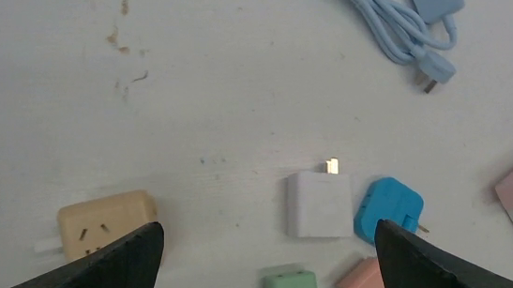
> How far away from the fingertips is the beige cube socket?
15.1 cm.
> How far ahead of the fingertips, along the approach axis, is the bright blue plug at (x=389, y=199)?
12.4 cm.
> am i left of the bright blue plug at (x=389, y=199)
Answer yes or no.
Yes.
